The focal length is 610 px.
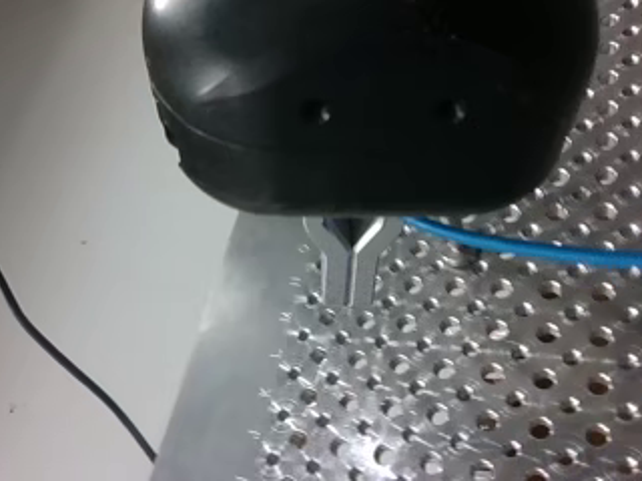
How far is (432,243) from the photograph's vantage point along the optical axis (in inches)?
11.82

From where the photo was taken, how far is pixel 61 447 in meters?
1.141

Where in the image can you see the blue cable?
(572, 251)

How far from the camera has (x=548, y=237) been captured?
0.280 meters

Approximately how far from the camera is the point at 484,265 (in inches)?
11.24

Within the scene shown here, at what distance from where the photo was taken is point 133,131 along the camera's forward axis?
1.598 metres

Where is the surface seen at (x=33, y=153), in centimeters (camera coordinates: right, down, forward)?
(-81.4, -24.7, 171.0)

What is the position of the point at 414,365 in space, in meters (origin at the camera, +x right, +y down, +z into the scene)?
(0.042, 0.056, 0.272)

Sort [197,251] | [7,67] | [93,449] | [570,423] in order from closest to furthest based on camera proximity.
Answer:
[570,423], [93,449], [197,251], [7,67]

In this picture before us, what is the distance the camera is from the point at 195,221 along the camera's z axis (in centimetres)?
136.3

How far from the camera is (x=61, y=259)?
1449 millimetres

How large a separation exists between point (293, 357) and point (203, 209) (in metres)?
1.113

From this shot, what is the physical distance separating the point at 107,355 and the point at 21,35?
1379 millimetres

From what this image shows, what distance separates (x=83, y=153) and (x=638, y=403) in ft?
5.303

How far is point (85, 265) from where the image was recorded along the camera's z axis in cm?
140.9

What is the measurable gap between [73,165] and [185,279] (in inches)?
22.55

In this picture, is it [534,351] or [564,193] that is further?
[564,193]

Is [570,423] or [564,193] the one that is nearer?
[570,423]
